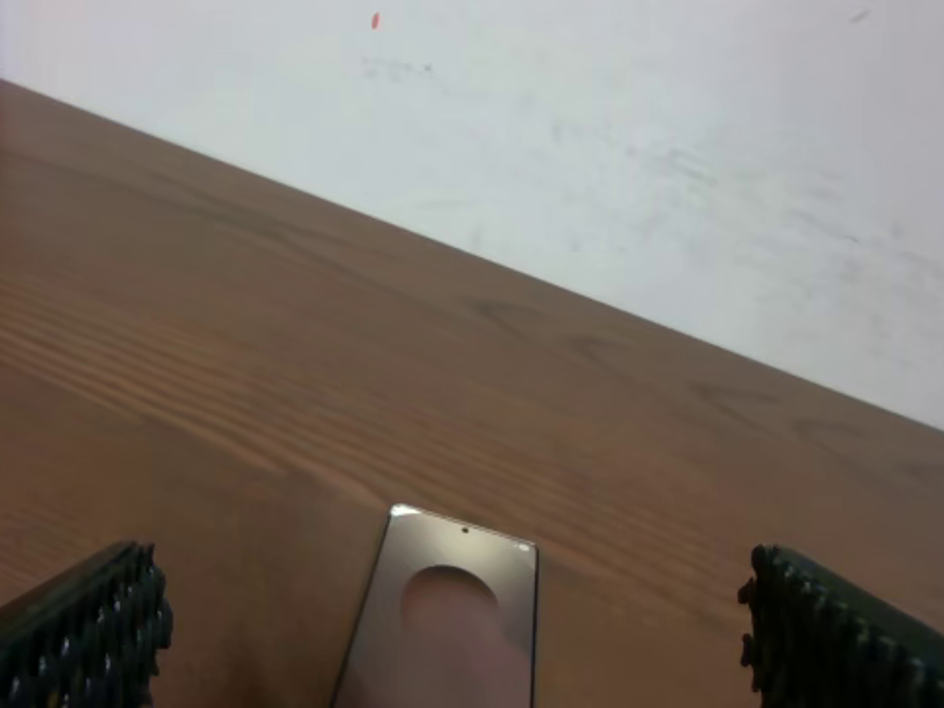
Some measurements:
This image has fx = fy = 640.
Input: In gripper terms, how much left/right and up/down until the tool tip points at the phone?
Output: Left 1.2 centimeters / down 15.5 centimeters.
Input: Along the approach direction, how far is the phone past the fingertips?
Output: 11.4 centimeters.
